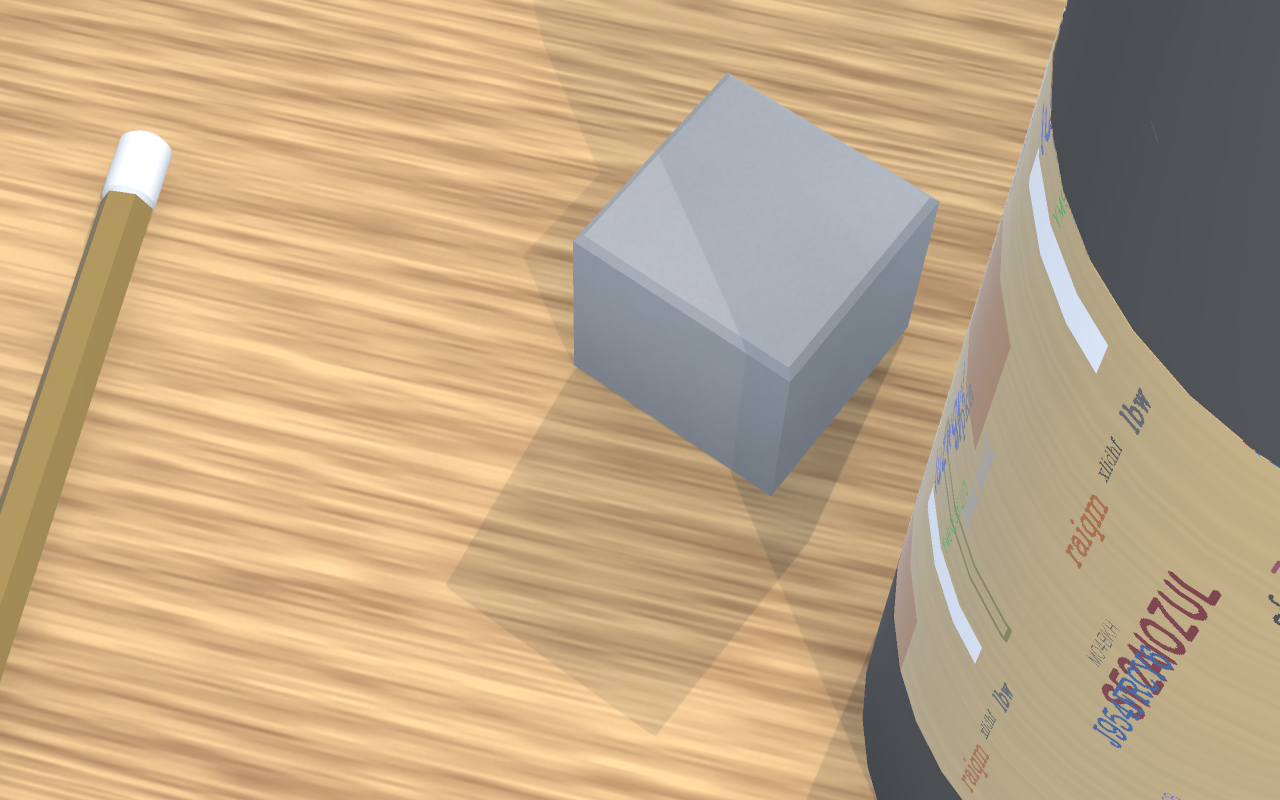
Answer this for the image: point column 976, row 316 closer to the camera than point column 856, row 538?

yes

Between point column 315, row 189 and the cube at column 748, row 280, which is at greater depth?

point column 315, row 189

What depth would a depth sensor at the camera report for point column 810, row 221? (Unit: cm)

32.9 centimeters

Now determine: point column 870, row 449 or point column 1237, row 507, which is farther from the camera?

point column 870, row 449

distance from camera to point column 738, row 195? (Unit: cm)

33.1 centimeters

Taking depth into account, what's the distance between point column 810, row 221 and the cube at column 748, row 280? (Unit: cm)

1.4 centimeters

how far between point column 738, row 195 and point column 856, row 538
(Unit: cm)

6.0 centimeters

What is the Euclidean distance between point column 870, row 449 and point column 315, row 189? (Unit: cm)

10.7 centimeters

